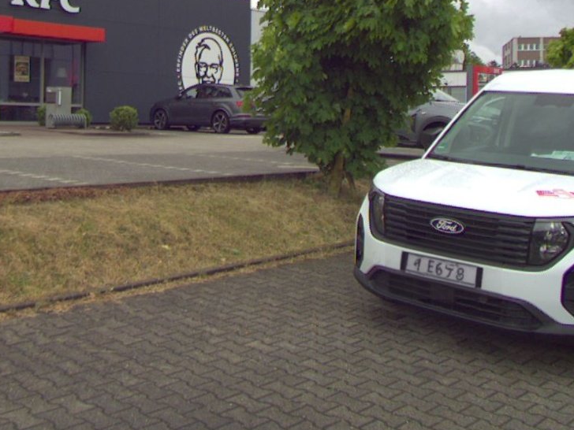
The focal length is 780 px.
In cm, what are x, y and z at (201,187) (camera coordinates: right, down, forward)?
(-91, -27, 832)

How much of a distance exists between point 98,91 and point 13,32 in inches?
162

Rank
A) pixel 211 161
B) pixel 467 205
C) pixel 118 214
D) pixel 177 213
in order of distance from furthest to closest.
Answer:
1. pixel 211 161
2. pixel 177 213
3. pixel 118 214
4. pixel 467 205

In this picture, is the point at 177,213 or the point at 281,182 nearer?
the point at 177,213

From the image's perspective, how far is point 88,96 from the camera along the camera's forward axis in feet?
91.4

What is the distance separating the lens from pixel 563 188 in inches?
196

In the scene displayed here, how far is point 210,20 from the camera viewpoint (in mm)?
32446

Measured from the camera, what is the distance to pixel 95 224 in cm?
657

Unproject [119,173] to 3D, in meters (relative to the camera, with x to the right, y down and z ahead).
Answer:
(-2.00, -0.45, 9.22)

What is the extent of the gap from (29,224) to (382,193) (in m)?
2.80

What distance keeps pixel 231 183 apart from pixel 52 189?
92.4 inches

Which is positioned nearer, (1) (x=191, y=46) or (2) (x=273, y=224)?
(2) (x=273, y=224)

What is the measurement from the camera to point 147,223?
6.93 m

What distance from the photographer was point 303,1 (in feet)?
29.1

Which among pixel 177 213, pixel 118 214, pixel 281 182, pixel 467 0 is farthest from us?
pixel 281 182

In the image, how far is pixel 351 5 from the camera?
7852mm

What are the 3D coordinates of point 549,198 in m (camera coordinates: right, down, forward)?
(1.49, -0.11, 4.88)

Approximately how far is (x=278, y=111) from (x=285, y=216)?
1.12 m

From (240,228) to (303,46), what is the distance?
2042 mm

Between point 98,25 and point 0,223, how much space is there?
23.3m

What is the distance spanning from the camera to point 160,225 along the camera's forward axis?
7.00 meters

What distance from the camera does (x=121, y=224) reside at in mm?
6722

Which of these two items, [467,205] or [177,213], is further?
[177,213]
